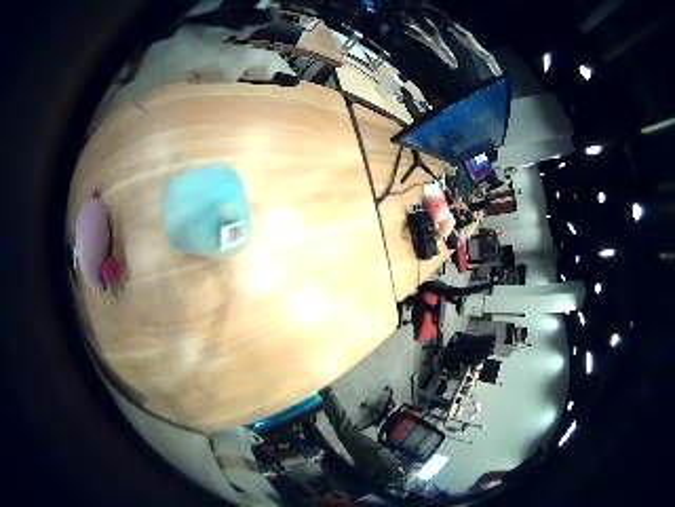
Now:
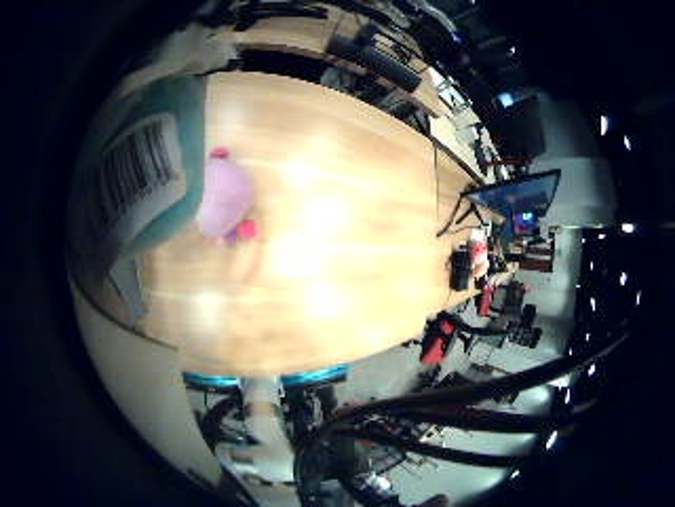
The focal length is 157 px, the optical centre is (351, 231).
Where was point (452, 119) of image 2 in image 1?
[370, 75]
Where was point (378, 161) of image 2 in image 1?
[255, 124]
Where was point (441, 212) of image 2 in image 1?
[378, 171]
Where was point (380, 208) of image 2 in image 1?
[267, 182]
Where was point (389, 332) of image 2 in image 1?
[347, 346]
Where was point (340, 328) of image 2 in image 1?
[268, 365]
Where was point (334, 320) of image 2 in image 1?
[252, 357]
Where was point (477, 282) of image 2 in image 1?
[447, 241]
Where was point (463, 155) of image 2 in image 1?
[391, 108]
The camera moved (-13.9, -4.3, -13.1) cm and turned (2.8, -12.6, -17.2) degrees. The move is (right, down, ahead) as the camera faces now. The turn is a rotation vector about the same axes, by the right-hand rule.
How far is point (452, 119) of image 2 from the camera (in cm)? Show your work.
Same point in image 1: (370, 75)
Lens distortion: too large to triangulate
Depth by eye ≈ 73.5 cm
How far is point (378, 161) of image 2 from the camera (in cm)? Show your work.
Same point in image 1: (255, 124)
Lens distortion: too large to triangulate
Depth by eye ≈ 40.8 cm
